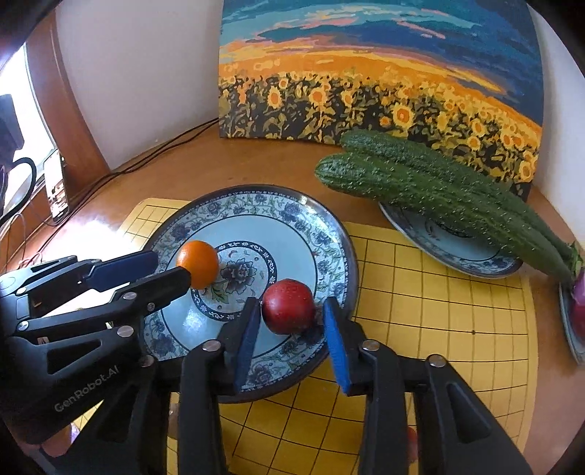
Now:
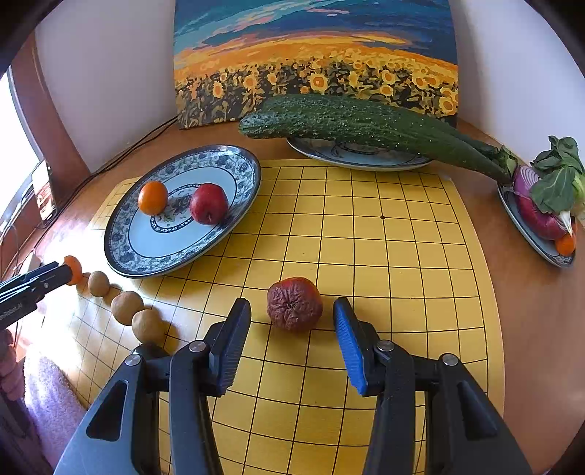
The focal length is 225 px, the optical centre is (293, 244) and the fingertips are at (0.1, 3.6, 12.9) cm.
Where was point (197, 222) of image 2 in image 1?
[270, 329]
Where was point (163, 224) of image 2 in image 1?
[211, 304]
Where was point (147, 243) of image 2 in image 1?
[190, 328]
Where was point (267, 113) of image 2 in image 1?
[363, 164]
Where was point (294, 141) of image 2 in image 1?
[389, 208]
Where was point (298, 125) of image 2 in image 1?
[405, 196]
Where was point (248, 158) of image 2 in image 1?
[331, 223]
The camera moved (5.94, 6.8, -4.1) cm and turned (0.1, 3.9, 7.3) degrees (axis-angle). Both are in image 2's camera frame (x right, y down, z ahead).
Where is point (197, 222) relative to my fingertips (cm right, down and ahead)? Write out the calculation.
In image 1: (270, 329)
Lens distortion: small
With the camera's turn undone = (270, 329) rotated by (-0.1, -3.9, -7.3) degrees = (266, 333)
Disparity in y = 333 - 222 = 111 px
Pixels from centre = 333 - 244 = 89 px
Depth = (focal length * move down - pixels from centre * move ahead) / disparity = (225 * 6.8 - 89 * (-4.1)) / 111 = (1530 - (-364.9)) / 111 = 1894.9 / 111 = 17.1 cm
Right of the camera: about -7.8 cm
Down from the camera: about -1.8 cm
Offset = (right, down, depth) - fingertips = (-7.8, -1.8, 17.1) - (0.1, 3.6, 12.9) = (-7.9, -5.4, 4.2) cm
If I closed now, would that point be between the fingertips? no
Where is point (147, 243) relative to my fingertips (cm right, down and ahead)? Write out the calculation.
In image 1: (190, 328)
Lens distortion: too large to triangulate
Depth by eye: about 17.2 cm
Right of the camera: about -13.2 cm
Down from the camera: about -0.1 cm
Offset = (right, down, depth) - fingertips = (-13.2, -0.1, 17.2) - (0.1, 3.6, 12.9) = (-13.3, -3.7, 4.3) cm
If I closed now, would that point be between the fingertips? no
